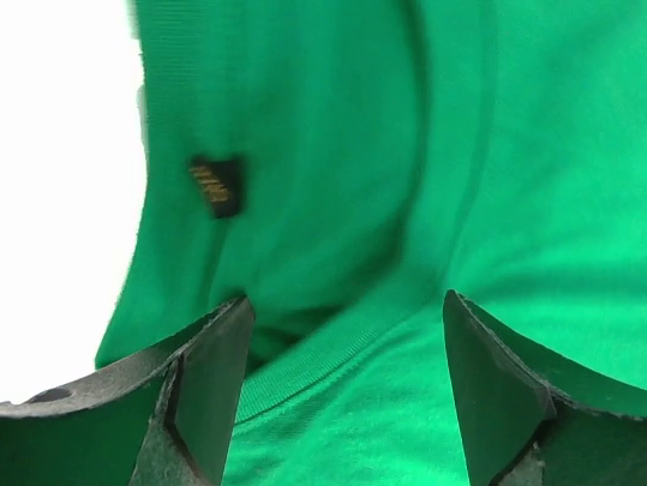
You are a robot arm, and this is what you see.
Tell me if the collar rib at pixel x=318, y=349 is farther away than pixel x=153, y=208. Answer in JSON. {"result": true}
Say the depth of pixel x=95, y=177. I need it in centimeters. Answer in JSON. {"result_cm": 13.0}
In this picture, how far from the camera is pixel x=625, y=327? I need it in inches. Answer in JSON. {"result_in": 7.0}
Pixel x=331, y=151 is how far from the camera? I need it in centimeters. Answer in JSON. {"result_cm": 13.5}
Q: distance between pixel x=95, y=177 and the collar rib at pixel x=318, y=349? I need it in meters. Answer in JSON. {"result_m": 0.086}
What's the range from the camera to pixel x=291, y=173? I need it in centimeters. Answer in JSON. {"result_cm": 13.5}
